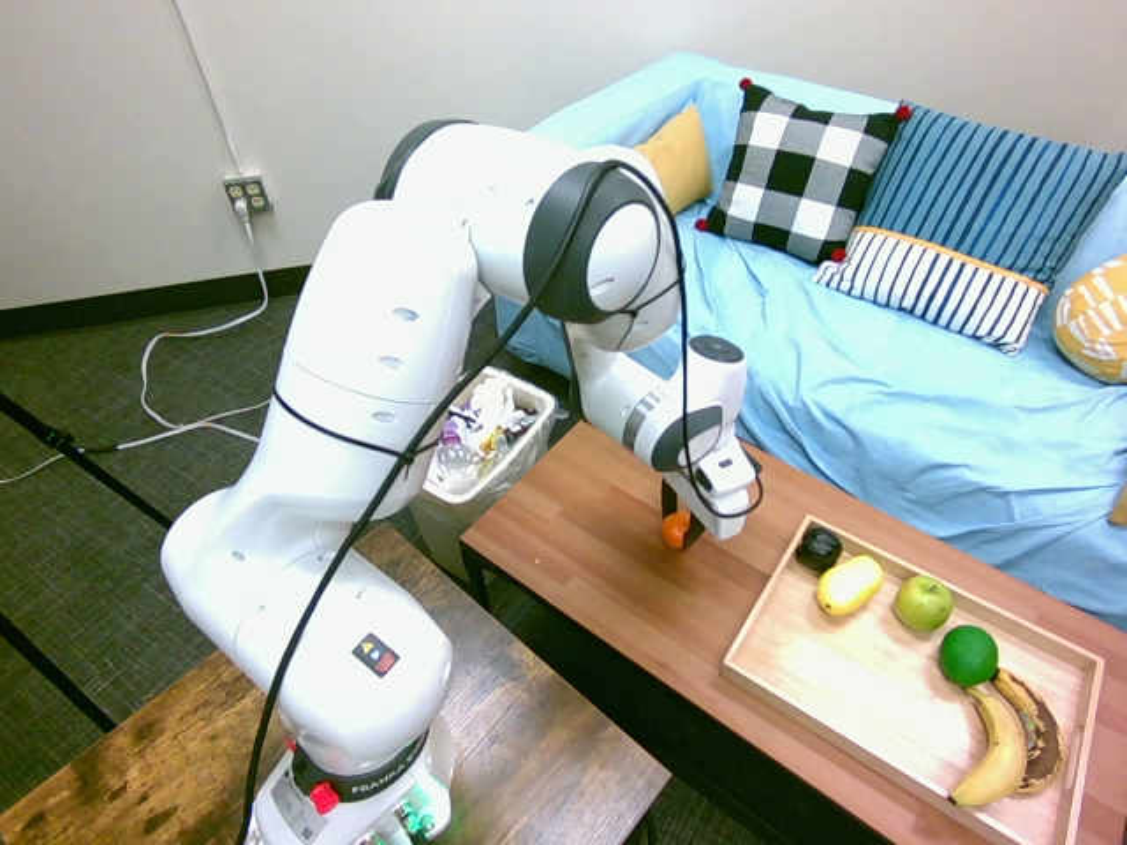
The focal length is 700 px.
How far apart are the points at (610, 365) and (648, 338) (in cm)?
19.8
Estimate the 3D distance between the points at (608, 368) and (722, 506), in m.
0.24
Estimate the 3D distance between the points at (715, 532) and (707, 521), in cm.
2.1
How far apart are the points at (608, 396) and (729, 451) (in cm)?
19.1
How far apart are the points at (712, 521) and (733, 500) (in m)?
0.05
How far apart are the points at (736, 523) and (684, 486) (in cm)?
9.2
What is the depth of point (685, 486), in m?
0.97
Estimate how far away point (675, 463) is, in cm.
80.7
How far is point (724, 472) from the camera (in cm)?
89.0
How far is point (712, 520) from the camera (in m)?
0.93
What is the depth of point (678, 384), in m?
0.81
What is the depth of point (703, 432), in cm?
79.6
